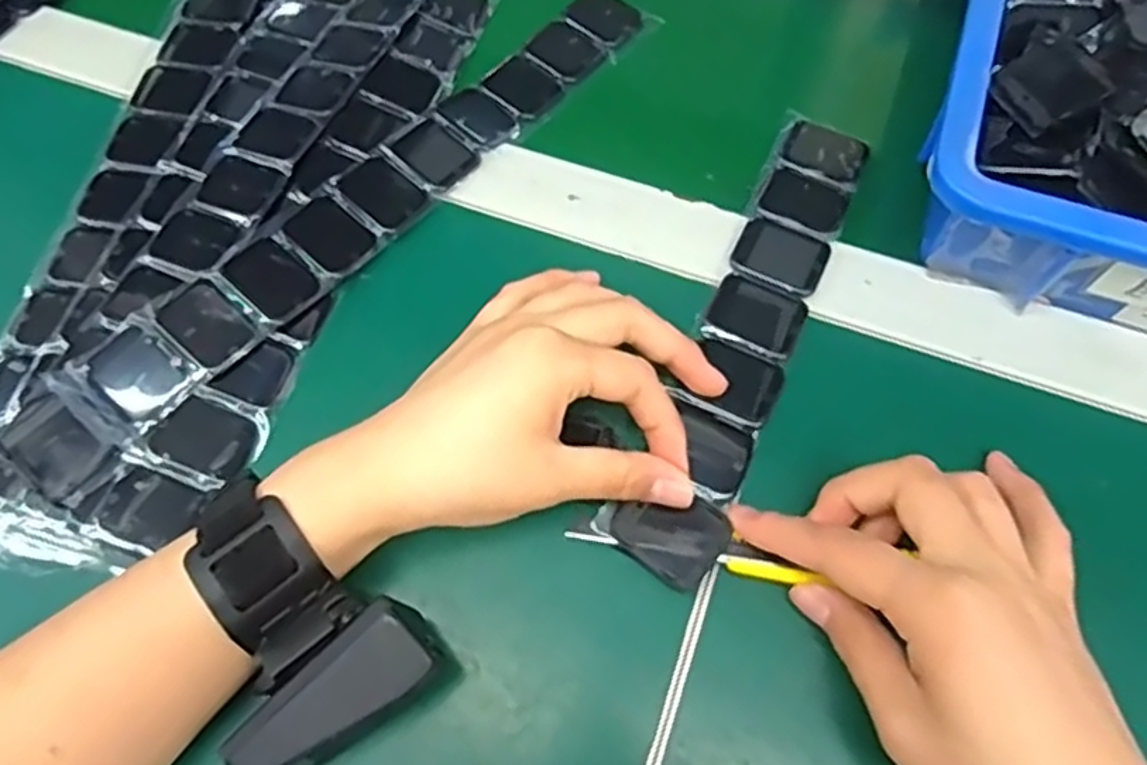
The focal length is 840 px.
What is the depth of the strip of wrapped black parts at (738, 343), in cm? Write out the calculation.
Opposite edges: (857, 138), (643, 566)
Actual size ~ 20.8 cm
Size in the image = sqrt((857 - 643)**2 + (566 - 138)**2) = 479 px
Depth = focal length * actual size / size in the image = 840 * 20.8 / 479 = 36.5 cm
